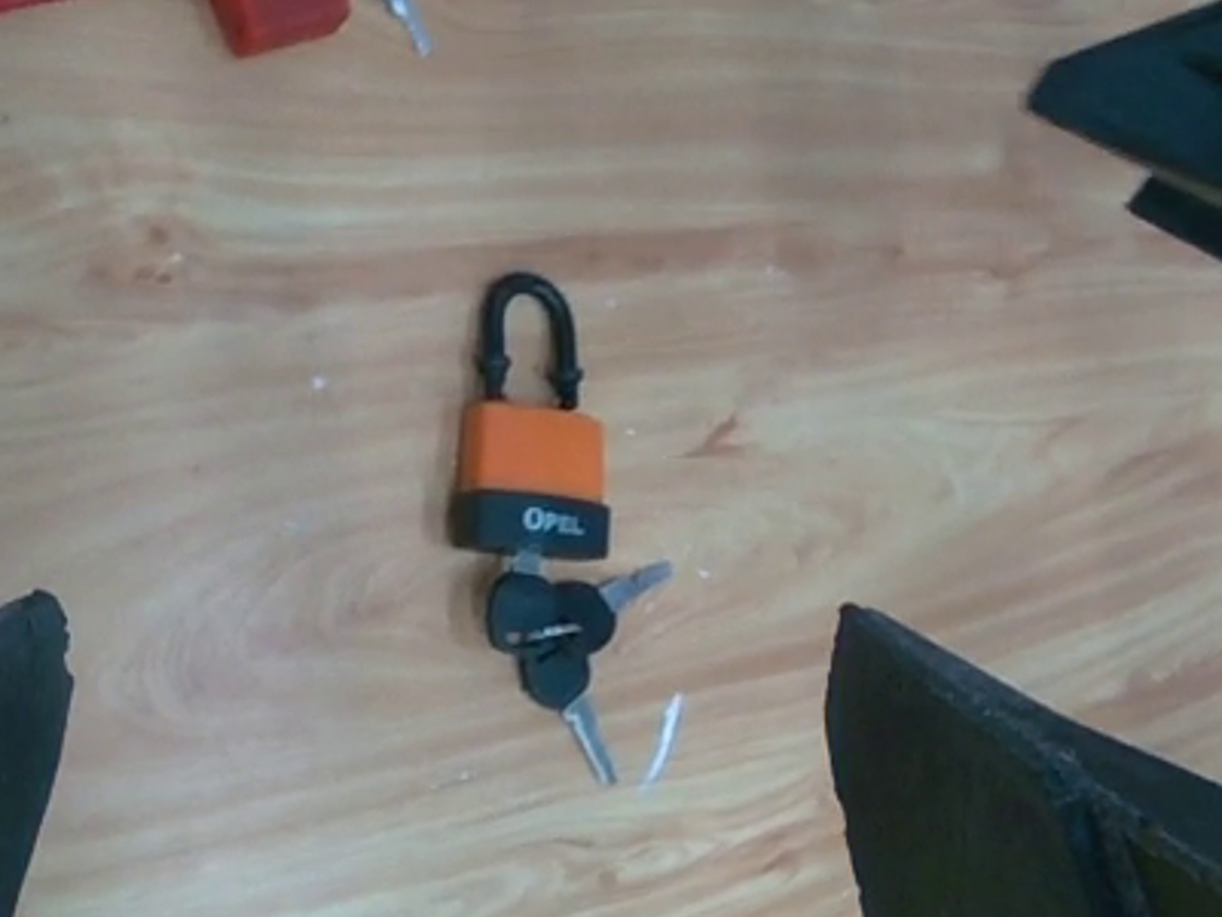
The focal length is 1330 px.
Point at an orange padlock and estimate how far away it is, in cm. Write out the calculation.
Pixel: (533, 450)
Edge pixels: (465, 415), (591, 415)
Size in pixels = 591 - 465 = 126 px
Real size: about 3.8 cm
Depth = focal length * real size / size in pixels = 1330 * 3.8 / 126 = 40.1 cm
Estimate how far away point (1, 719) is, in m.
0.127
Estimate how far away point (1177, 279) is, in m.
0.568
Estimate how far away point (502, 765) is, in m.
0.391
